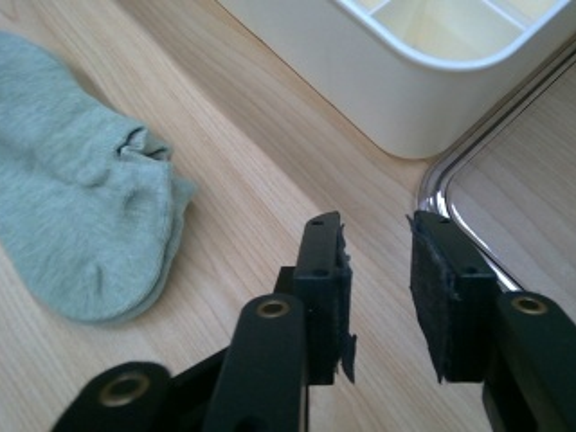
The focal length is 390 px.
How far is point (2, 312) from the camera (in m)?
0.169
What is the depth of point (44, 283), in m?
0.167
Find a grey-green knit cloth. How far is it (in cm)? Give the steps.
Location: (81, 195)
Edges: (2, 244), (106, 108)
Size in pixels = sqrt((106 - 2)**2 + (244 - 108)**2) = 171 px
Real size ~ 7.7 cm
Distance from the camera = focal length * real size / size in pixels = 390 * 7.7 / 171 = 17.6 cm
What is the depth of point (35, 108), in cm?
17.9
